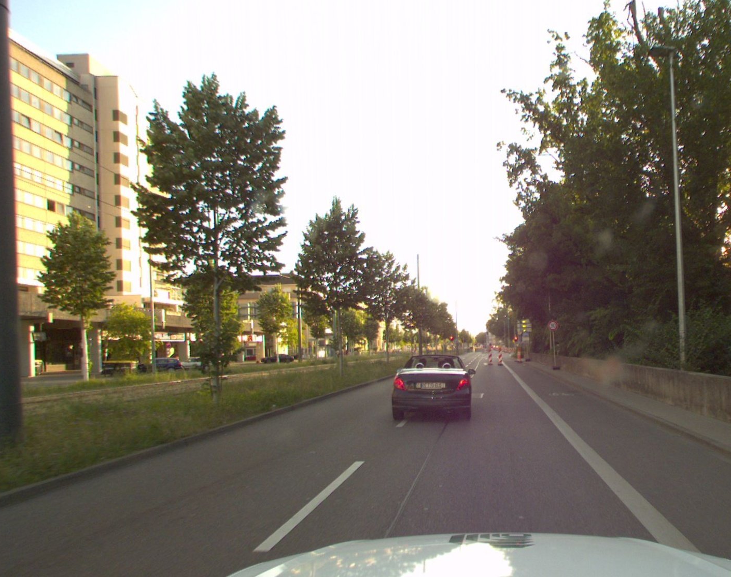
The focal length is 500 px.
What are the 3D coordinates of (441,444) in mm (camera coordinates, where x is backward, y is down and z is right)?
(-7653, 2411, 1212)

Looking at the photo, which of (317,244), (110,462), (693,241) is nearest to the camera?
(110,462)

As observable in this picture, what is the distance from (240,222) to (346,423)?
4987 mm

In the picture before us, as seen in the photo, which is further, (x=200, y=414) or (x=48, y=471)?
(x=200, y=414)

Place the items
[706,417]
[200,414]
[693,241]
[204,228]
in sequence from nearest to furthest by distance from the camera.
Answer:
[706,417] < [200,414] < [204,228] < [693,241]

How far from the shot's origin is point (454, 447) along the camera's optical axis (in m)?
7.32

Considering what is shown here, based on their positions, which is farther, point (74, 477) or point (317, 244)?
point (317, 244)

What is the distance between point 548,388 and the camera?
17020 millimetres

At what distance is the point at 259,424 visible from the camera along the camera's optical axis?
1055cm

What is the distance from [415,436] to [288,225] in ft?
20.1

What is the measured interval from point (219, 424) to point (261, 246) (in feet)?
14.7

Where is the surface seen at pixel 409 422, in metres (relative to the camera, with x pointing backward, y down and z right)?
(-10.05, 2.67, 0.92)

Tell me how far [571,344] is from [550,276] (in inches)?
164

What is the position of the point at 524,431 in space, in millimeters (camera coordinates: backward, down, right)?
(-8457, 2514, 2851)

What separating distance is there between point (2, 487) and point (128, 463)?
1.38 meters

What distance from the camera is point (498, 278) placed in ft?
150

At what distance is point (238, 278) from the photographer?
43.5 feet

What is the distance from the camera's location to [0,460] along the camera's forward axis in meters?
7.01

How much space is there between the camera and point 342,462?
265 inches

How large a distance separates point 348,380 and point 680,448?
1349cm

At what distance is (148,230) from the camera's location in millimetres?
12468

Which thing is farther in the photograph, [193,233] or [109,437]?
[193,233]

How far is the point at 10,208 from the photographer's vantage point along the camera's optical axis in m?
7.92
